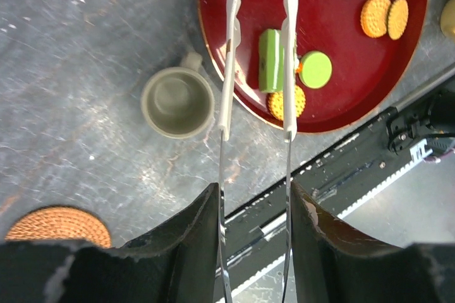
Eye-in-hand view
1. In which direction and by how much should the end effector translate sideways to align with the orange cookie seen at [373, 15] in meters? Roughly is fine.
0.15m to the right
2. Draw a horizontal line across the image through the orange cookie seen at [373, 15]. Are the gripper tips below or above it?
below
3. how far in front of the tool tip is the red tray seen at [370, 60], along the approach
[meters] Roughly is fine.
0.26m
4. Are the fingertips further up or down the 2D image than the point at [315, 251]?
up
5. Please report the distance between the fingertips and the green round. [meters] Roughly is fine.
0.24m
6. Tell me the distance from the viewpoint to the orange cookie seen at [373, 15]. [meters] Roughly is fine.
0.34m
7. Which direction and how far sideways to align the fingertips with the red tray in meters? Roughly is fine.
0.16m to the right
